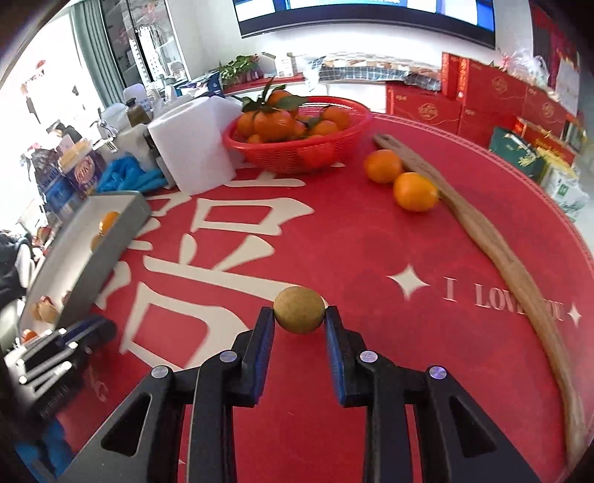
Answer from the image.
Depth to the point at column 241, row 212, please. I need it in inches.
Roughly 8 inches.
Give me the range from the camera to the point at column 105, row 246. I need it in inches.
I'd estimate 7 inches.
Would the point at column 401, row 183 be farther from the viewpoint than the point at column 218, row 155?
No.
